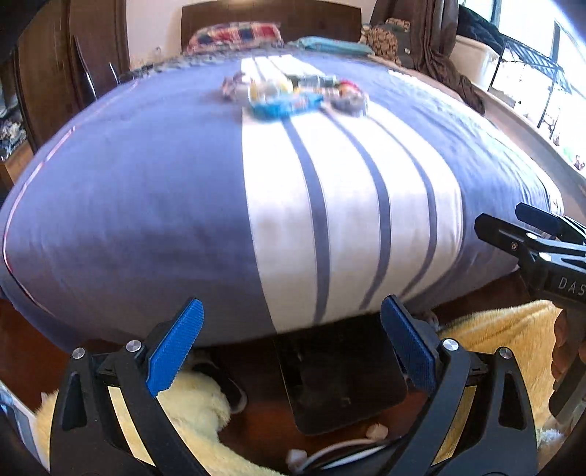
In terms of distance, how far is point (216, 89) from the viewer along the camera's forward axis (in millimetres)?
322

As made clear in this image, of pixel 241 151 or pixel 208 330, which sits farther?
pixel 208 330

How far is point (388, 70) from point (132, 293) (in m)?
1.244

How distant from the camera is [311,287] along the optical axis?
7.05 inches

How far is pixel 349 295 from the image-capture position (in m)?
0.202

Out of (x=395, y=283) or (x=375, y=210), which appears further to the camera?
(x=395, y=283)

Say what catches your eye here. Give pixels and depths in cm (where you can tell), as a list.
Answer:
- bed (147, 183): 15.0 cm
- black bin (344, 381)
- yellow fluffy rug (494, 341)

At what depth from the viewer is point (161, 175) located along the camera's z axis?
15.5 centimetres

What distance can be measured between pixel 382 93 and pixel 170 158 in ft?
1.317

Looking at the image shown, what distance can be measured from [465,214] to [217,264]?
0.761 feet

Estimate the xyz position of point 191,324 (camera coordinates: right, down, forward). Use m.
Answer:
(-0.049, 0.042, 0.095)

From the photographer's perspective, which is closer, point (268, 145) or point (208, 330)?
point (268, 145)

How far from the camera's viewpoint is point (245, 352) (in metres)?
0.508

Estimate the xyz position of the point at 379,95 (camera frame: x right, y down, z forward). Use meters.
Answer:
(0.156, -0.256, 0.333)

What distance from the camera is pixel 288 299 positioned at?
184 millimetres

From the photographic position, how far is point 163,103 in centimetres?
28.4

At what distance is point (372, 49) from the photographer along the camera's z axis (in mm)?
1253

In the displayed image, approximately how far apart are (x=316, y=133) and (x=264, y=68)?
1.512 feet
